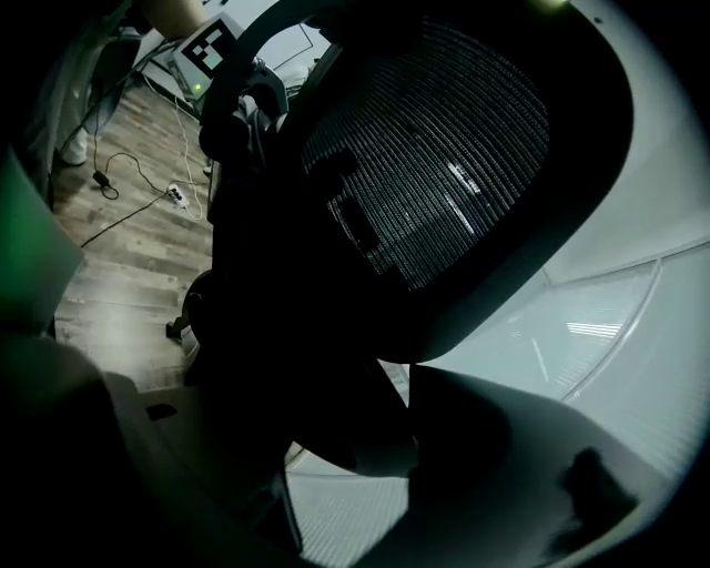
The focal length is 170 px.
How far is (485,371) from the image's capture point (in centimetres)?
77.5

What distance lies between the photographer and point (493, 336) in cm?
108.6

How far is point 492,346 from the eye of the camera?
968 millimetres

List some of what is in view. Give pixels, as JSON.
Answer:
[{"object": "backrest", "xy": [444, 156]}]

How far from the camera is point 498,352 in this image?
857 millimetres
